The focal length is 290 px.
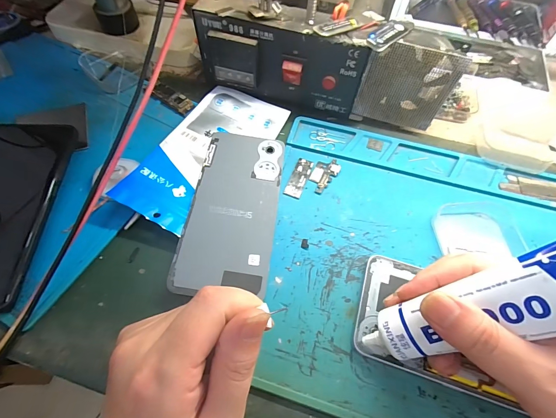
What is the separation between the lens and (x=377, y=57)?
0.848ft

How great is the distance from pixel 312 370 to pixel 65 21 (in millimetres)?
455

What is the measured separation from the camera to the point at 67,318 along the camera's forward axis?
0.691 ft

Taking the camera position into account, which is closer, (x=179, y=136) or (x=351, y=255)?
(x=351, y=255)

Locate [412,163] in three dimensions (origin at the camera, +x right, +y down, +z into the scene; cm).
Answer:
(13.3, -4.5, 29.1)

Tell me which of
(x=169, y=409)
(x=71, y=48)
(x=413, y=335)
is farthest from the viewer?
(x=71, y=48)

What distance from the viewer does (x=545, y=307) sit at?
0.136 meters

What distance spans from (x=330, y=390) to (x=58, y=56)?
441mm

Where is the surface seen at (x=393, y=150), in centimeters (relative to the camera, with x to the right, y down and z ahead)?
(11.6, -5.8, 29.5)

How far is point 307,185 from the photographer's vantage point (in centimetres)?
27.2

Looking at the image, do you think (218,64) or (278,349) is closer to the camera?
(278,349)

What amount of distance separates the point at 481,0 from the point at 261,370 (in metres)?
0.560

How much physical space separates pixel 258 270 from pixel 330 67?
19.0 cm

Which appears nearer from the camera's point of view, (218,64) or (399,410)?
(399,410)

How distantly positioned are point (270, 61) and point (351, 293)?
0.726 ft

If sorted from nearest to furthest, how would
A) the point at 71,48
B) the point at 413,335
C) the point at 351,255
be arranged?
1. the point at 413,335
2. the point at 351,255
3. the point at 71,48

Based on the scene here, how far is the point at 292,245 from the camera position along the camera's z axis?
0.797 ft

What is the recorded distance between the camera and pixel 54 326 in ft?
0.680

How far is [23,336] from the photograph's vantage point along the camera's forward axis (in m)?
0.202

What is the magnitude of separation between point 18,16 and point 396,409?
1.858 feet

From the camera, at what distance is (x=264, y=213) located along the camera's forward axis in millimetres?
254

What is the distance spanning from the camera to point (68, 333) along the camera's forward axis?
8.18 inches

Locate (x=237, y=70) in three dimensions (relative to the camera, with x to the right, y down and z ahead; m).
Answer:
(-0.040, -0.136, 0.291)
